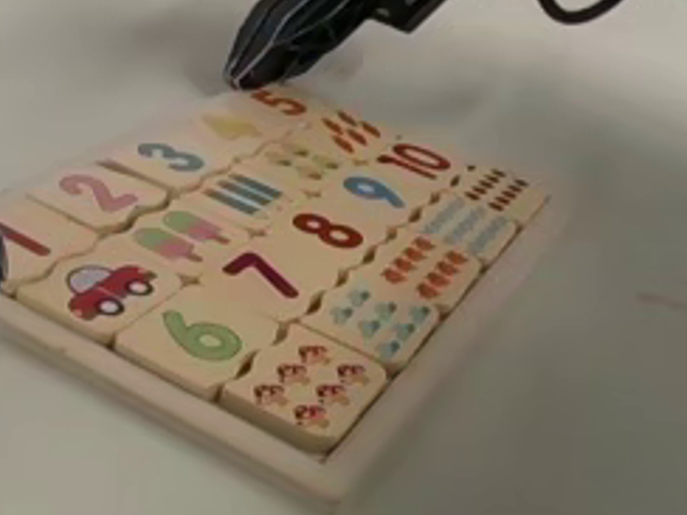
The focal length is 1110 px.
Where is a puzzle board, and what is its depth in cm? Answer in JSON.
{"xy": [268, 268], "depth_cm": 29.7}
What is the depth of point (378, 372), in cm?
26.4
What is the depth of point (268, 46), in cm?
41.1
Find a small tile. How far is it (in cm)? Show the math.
Location: (375, 325)
Opposite edges: (326, 294), (421, 343)
Span in the image = √((421 − 326)² + (343 − 294)²) = 107 px
Actual span ≈ 2.8 cm
Depth = focal length × actual span ÷ span in the image = 1110 × 2.8 ÷ 107 = 29.0 cm
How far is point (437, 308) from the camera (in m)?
0.299
